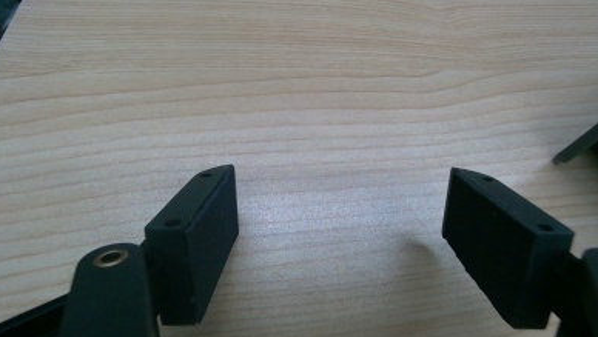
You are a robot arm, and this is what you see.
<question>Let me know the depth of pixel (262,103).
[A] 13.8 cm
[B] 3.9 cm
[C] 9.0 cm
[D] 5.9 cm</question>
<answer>A</answer>
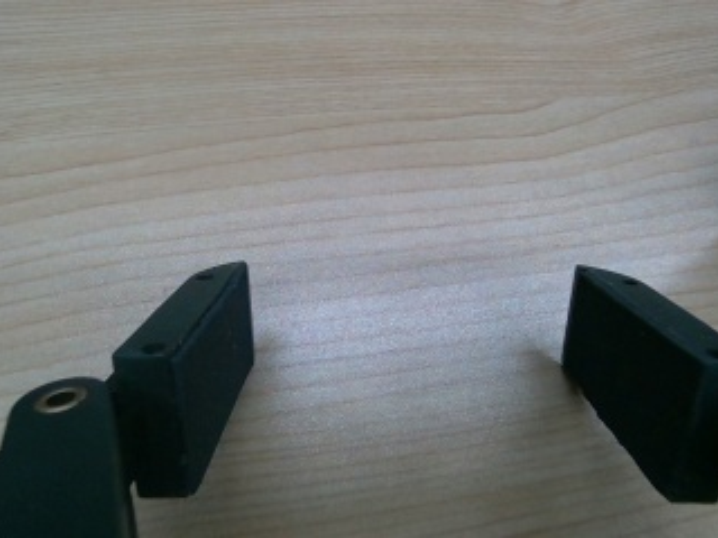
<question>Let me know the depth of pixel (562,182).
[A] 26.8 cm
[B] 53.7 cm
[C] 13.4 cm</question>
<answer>C</answer>
